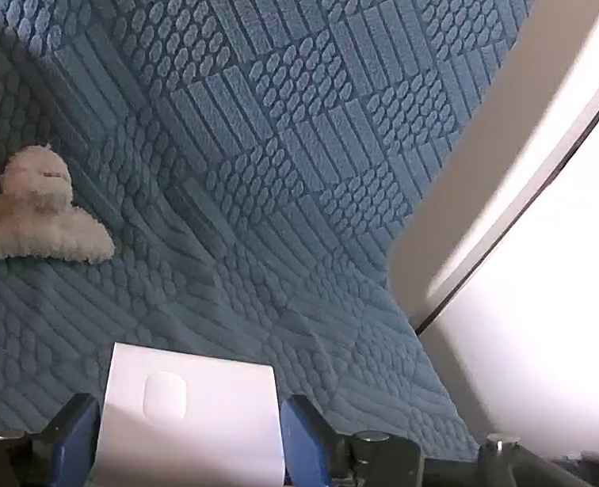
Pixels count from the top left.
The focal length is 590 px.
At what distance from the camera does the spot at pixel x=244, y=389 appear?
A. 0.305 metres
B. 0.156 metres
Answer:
B.
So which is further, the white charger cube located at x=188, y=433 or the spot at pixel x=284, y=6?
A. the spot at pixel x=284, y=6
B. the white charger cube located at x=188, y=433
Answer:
A.
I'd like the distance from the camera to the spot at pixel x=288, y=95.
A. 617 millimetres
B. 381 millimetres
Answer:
B.
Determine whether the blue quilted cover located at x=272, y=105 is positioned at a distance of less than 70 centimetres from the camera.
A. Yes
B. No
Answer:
A.
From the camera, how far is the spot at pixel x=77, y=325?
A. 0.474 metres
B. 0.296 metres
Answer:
B.
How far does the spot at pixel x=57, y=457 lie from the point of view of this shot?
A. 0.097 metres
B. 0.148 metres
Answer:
A.
